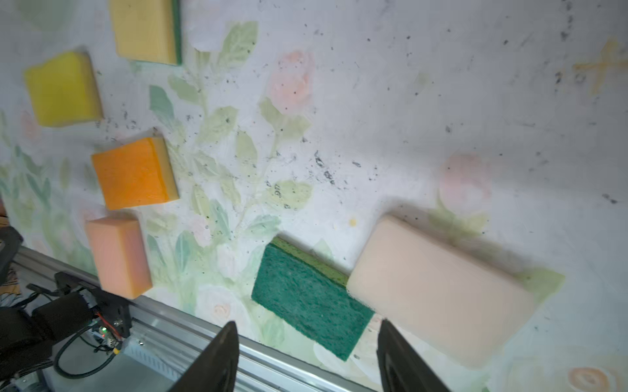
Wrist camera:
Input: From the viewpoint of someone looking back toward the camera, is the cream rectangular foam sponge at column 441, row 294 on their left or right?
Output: left
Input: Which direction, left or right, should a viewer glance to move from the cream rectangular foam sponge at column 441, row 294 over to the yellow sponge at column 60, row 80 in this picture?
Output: left
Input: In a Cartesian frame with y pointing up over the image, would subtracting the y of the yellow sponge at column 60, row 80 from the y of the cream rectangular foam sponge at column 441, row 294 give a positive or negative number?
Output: negative
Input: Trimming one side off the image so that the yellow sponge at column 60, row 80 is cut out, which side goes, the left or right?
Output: left
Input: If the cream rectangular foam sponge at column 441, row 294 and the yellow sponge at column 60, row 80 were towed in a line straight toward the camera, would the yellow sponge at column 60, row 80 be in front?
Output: no
